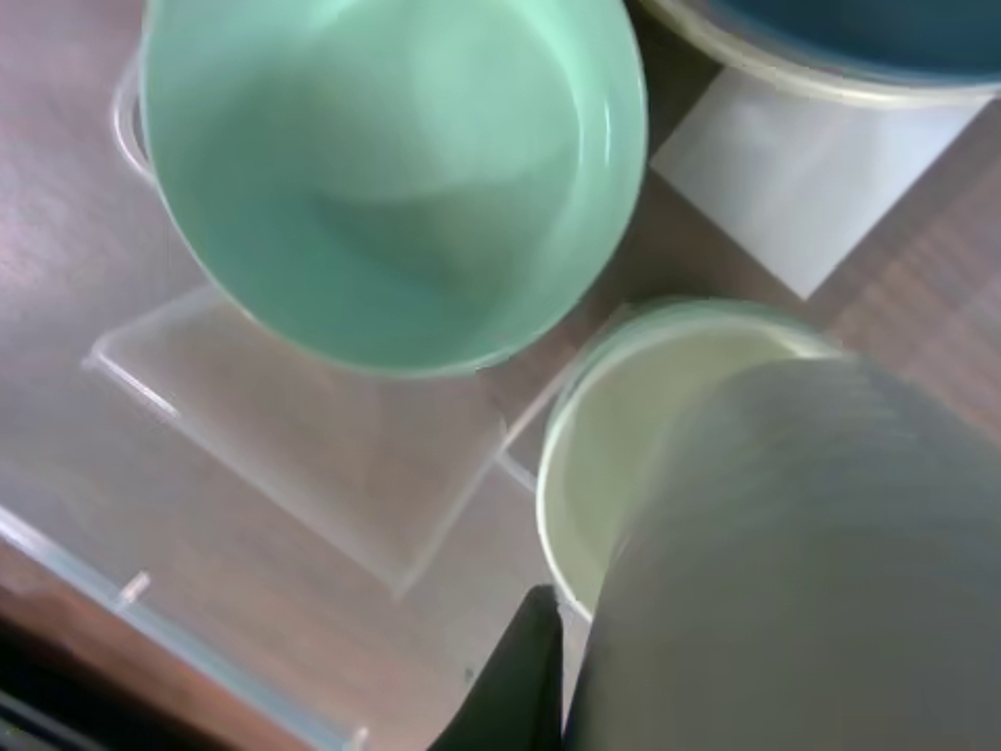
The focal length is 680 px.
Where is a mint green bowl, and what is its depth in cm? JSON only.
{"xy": [397, 138], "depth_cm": 20.3}
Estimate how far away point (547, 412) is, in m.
0.25
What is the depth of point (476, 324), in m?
0.19
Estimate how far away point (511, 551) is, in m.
0.27
